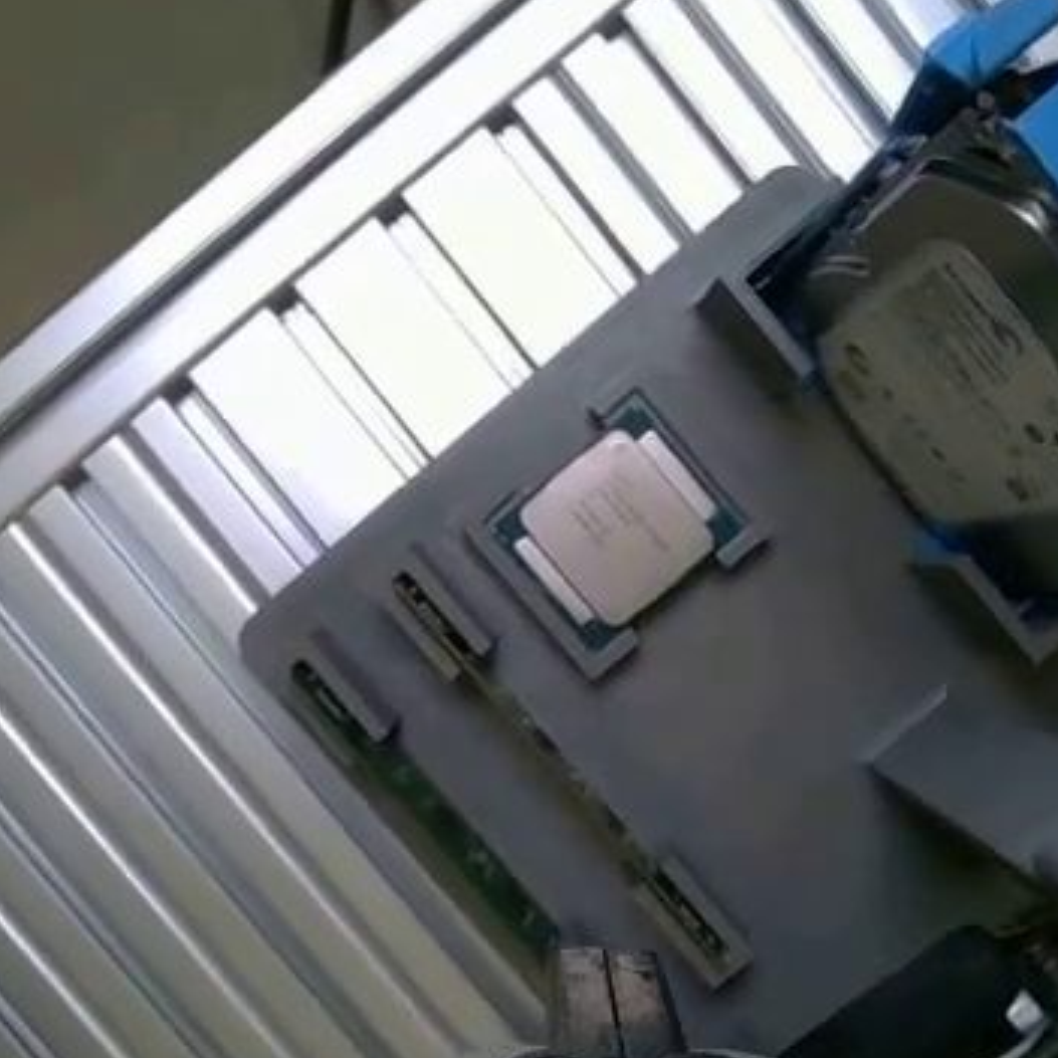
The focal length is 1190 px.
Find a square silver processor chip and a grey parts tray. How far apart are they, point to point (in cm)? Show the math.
Square silver processor chip: pixel (616, 529), depth ≈ 31.8 cm
Grey parts tray: pixel (655, 773), depth ≈ 33.8 cm
Offset in the image plane ≈ 6.9 cm
Depth offset = 33.8 - 31.8 = 2.0 cm
Total distance = √(offset in the image plane² + depth offset²) = √(6.9² + 2.0²) = 7.2 cm
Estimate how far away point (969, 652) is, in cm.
33.4
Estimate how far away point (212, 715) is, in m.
0.350
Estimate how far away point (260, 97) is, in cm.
109.7
